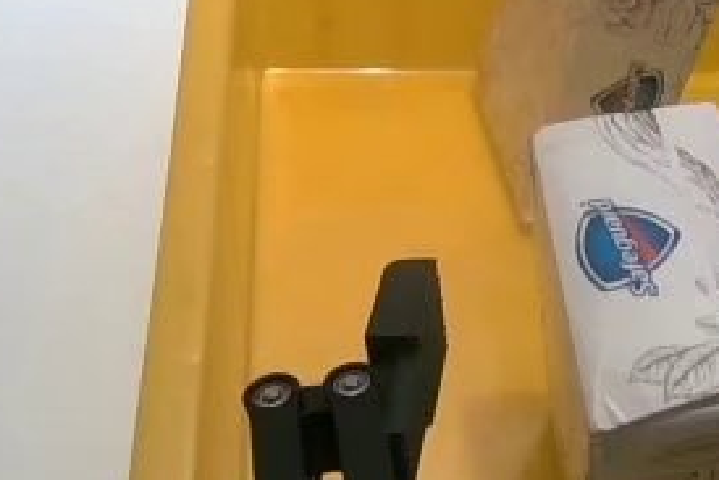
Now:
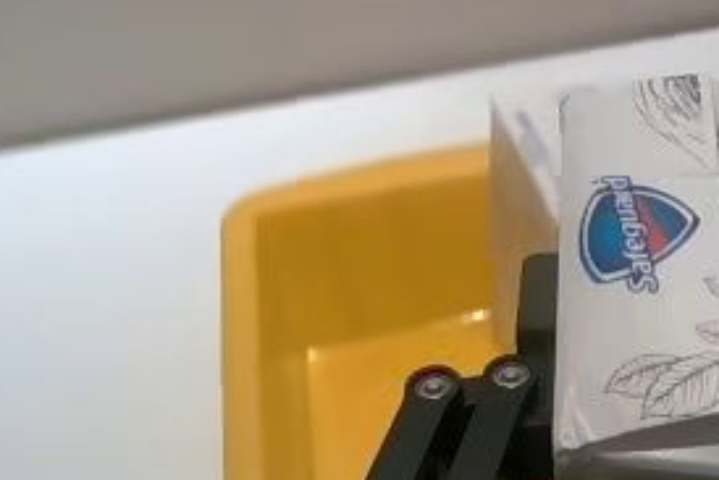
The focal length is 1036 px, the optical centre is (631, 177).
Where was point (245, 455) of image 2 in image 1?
[202, 108]
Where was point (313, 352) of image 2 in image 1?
[274, 73]
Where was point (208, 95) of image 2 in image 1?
out of view
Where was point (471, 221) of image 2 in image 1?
out of view
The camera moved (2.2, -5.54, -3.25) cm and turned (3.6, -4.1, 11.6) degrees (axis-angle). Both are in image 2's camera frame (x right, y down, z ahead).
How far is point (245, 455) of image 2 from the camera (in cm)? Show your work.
Same point in image 1: (202, 108)
Lens distortion: small
With the camera's turn undone = (202, 108) rotated by (-3.6, 4.1, -11.6) degrees = (287, 252)
Disparity in y = 252 - 455 = -203 px
Pixels from centre = 252 - 177 = 75 px
Depth = (focal length * move down - pixels from centre * move ahead) / disparity = (1036 * (-5.54) - 75 * (-3.25)) / (-203) = (-5739.44 - (-243.75)) / (-203) = -5495.69 / (-203) = 27.1 cm
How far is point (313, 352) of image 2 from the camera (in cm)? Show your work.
Same point in image 1: (274, 73)
Lens distortion: small
With the camera's turn undone = (274, 73) rotated by (-3.6, 4.1, -11.6) degrees = (349, 204)
Disparity in y = 204 - 352 = -148 px
Pixels from centre = 204 - 177 = 27 px
Depth = (focal length * move down - pixels from centre * move ahead) / disparity = (1036 * (-5.54) - 27 * (-3.25)) / (-148) = (-5739.44 - (-87.75)) / (-148) = -5651.69 / (-148) = 38.2 cm
